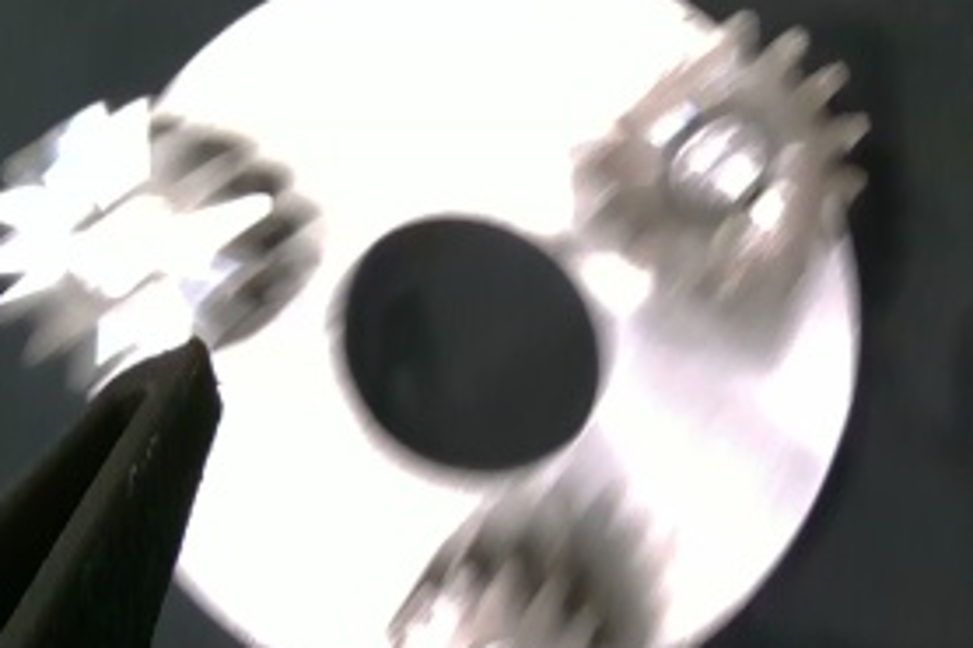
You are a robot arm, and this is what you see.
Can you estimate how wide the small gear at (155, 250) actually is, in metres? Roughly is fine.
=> 0.04
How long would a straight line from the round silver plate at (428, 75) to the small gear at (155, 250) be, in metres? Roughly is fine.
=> 0.05
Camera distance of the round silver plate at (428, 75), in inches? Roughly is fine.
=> 7
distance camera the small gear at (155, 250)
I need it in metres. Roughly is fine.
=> 0.17
